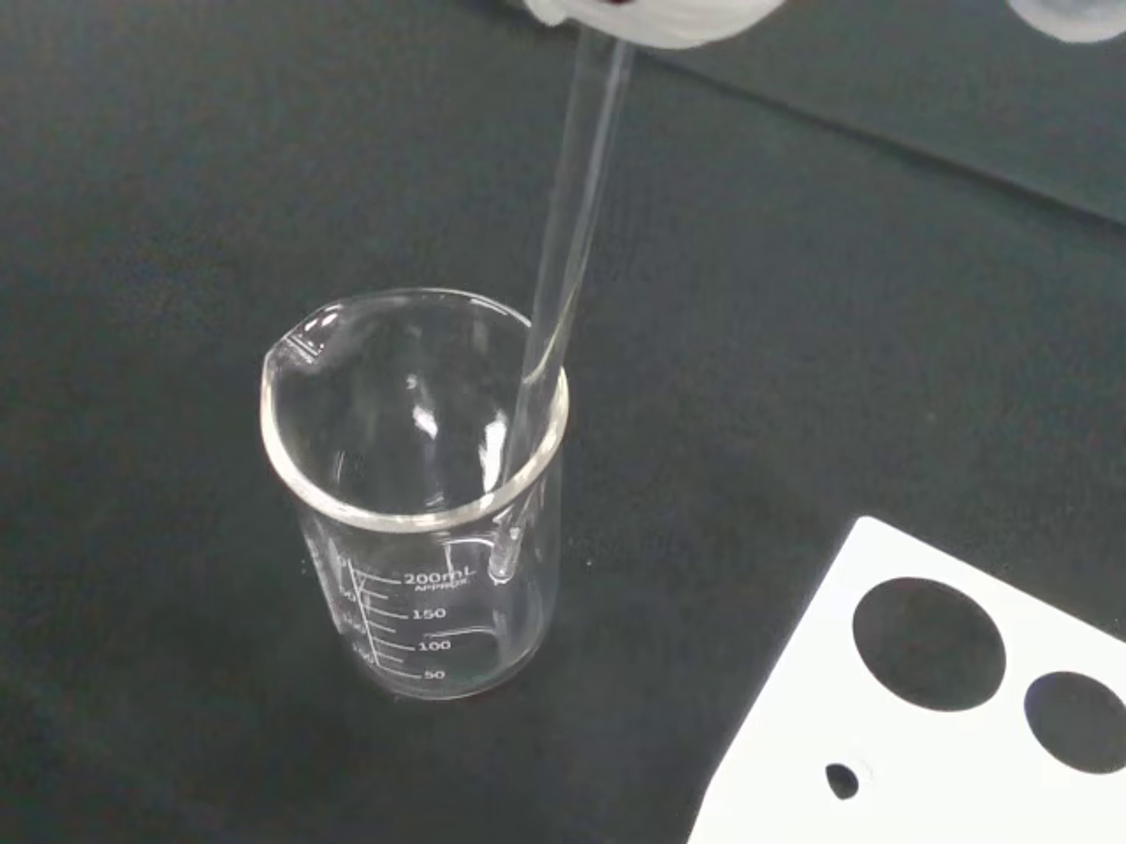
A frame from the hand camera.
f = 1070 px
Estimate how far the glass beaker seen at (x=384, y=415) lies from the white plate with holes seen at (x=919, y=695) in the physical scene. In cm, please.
~14.2 cm
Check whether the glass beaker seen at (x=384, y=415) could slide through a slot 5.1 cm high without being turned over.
No
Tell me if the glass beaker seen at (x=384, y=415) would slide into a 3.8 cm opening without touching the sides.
No
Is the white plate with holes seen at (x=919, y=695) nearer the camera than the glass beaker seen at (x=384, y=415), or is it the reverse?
The white plate with holes
